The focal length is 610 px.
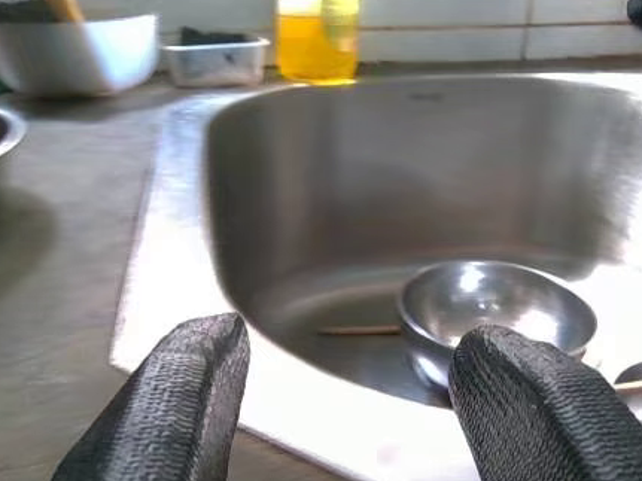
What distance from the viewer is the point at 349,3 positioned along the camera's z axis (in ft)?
1.638

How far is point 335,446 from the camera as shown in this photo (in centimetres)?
12.1

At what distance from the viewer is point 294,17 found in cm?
50.9

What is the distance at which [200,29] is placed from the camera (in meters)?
0.554

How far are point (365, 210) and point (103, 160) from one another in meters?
0.283

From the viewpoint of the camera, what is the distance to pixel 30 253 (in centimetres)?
21.3

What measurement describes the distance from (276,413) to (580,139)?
1.672 ft

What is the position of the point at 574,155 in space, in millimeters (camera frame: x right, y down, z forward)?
(231, -77, 562)

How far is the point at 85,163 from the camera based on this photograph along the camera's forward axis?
1.036ft

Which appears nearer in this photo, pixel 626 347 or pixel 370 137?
pixel 626 347

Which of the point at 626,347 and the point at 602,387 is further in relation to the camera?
the point at 626,347

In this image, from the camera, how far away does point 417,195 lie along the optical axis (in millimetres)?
571

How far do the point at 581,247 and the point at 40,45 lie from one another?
0.492m

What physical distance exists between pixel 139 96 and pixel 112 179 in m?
0.201

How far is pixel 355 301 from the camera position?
53.7 centimetres

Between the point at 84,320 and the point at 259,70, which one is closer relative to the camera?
the point at 84,320

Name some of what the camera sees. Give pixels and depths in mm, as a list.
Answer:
- small steel bowl (498, 310): 483 mm
- yellow soap bottle (318, 12): 501 mm

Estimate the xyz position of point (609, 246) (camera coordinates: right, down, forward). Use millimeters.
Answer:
(270, 6, 569)
